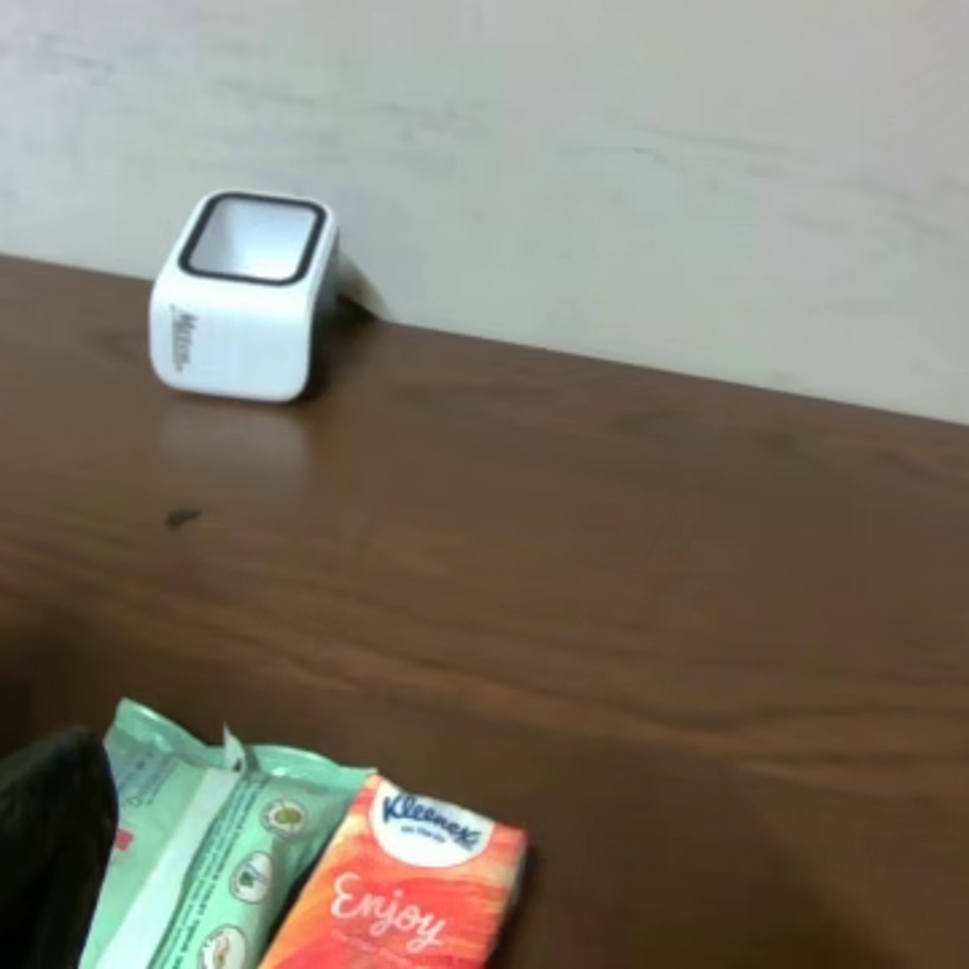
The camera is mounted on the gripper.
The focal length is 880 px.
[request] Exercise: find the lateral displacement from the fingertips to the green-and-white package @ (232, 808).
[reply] left: 0.083 meters
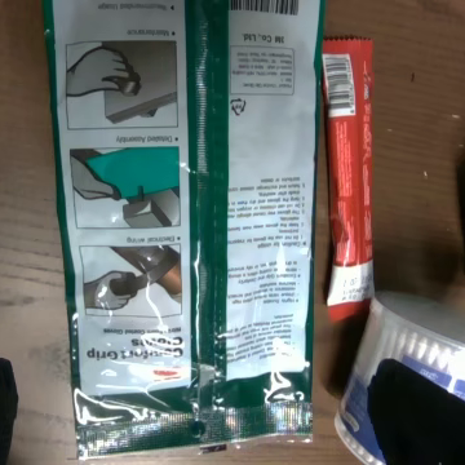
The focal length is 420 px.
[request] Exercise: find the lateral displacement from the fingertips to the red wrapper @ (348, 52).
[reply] right: 0.083 meters
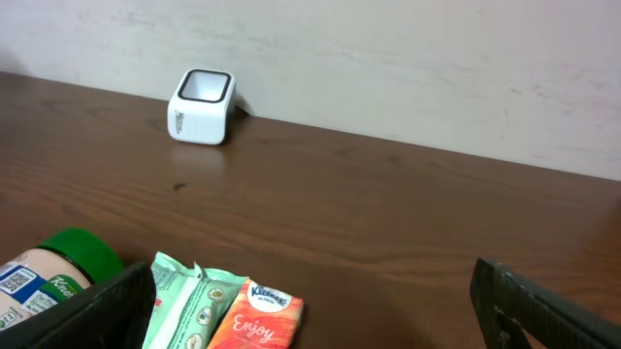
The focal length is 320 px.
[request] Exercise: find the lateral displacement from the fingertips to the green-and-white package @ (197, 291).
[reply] left: 0.083 meters
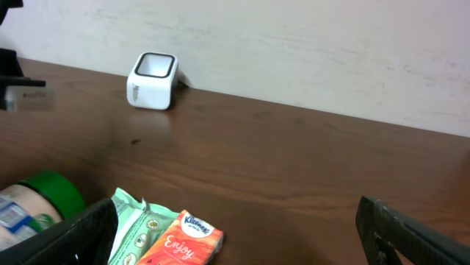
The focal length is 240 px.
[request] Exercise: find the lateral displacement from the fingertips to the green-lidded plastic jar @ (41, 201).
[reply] left: 0.166 meters
